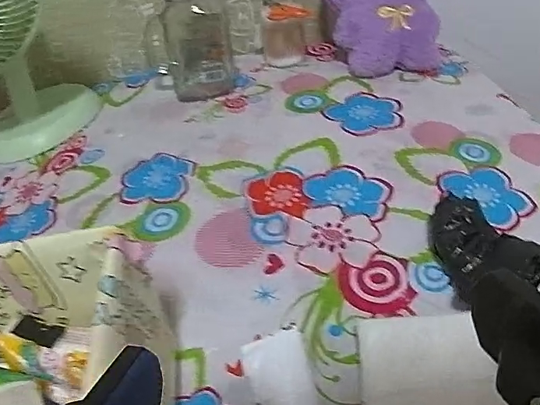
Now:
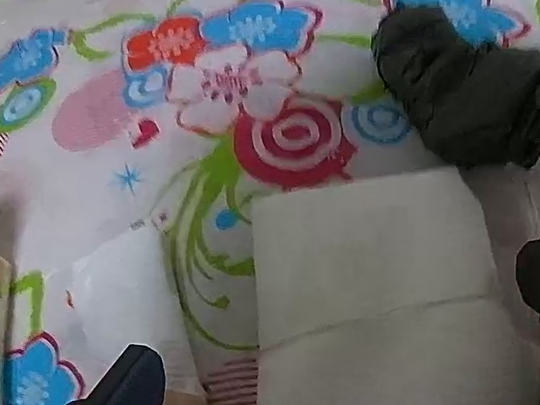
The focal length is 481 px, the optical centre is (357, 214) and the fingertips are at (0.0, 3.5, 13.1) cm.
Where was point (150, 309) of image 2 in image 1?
[297, 378]
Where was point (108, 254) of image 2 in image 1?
[270, 344]
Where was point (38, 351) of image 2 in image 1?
[203, 398]
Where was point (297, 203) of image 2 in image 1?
[386, 327]
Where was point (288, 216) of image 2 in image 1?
[382, 334]
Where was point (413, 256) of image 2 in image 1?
[452, 360]
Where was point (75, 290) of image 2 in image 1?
[244, 363]
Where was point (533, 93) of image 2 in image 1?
[527, 270]
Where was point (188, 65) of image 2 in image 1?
[299, 217]
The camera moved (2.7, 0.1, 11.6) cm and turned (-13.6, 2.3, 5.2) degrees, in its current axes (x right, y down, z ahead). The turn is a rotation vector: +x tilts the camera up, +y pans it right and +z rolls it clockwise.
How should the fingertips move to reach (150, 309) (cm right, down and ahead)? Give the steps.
Same point in image 1: (297, 378)
Lens distortion: too large to triangulate
Depth by eye: about 13.2 cm
Right of the camera: about -6.2 cm
Down from the camera: about 2.8 cm
From the fingertips = (right, down, depth) - fingertips = (-6.2, 2.8, 13.2) - (0.0, 3.5, 13.1) = (-6.2, -0.7, 0.1) cm
Is that point where the fingertips would close? no
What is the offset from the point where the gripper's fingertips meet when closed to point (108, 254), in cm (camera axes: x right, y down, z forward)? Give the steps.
Same point in image 1: (270, 344)
Lens distortion: too large to triangulate
Depth by eye: about 14.0 cm
Right of the camera: about -8.0 cm
Down from the camera: about 1.3 cm
From the fingertips = (right, down, depth) - fingertips = (-8.0, 1.3, 14.0) - (0.0, 3.5, 13.1) = (-8.0, -2.2, 0.9) cm
Is that point where the fingertips would close? no
